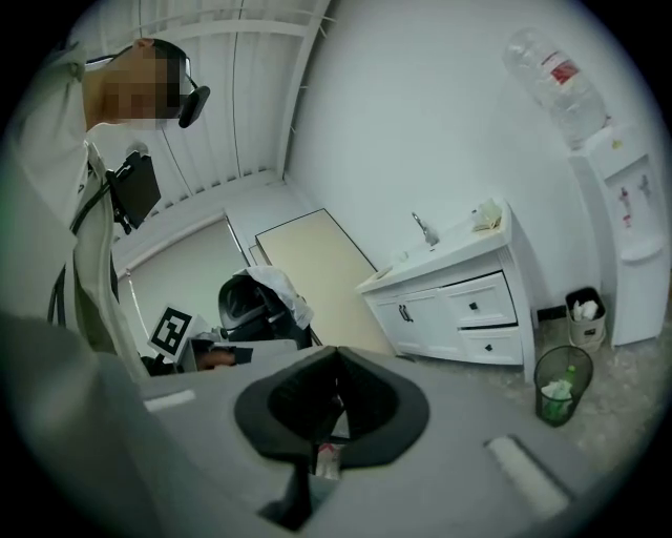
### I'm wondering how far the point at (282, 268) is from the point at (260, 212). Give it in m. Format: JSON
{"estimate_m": 1.12}

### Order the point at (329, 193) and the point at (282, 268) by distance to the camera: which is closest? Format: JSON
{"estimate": "point at (282, 268)"}

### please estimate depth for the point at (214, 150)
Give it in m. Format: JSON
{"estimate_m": 1.31}

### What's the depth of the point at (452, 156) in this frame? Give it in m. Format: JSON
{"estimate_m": 0.67}

